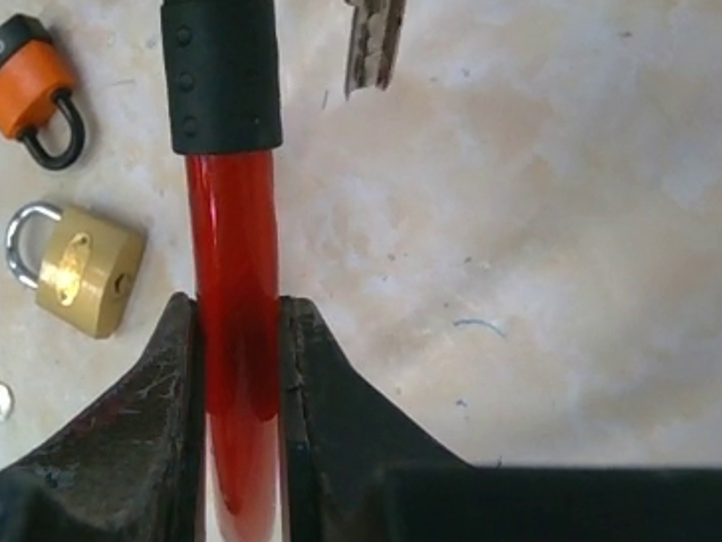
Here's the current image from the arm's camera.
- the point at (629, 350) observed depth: 11 inches
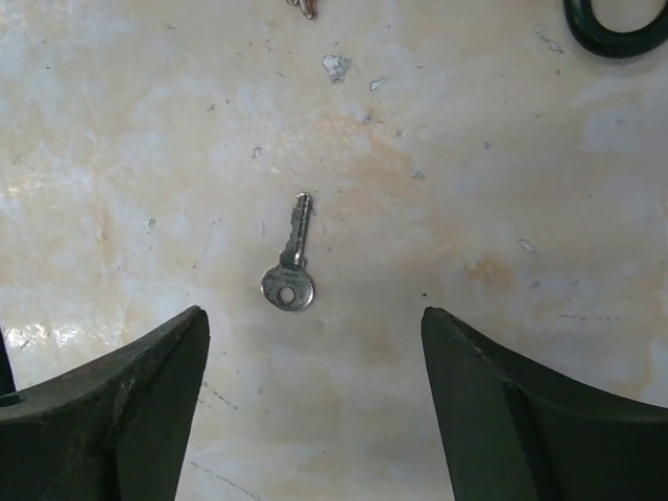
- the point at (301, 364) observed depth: 7 inches
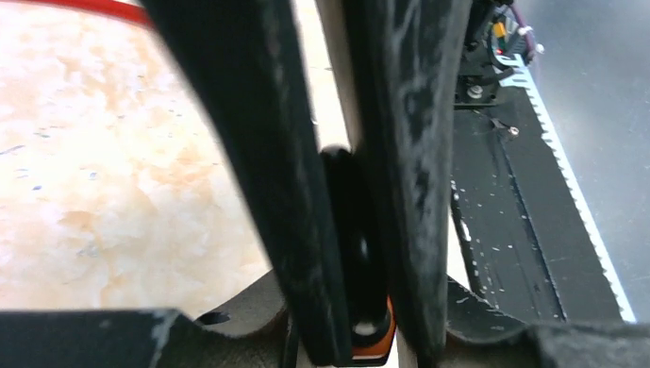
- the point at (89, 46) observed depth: 14 inches
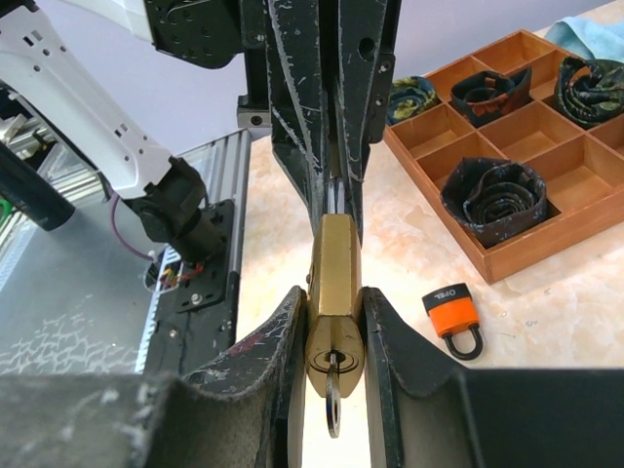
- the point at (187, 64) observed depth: 30 inches
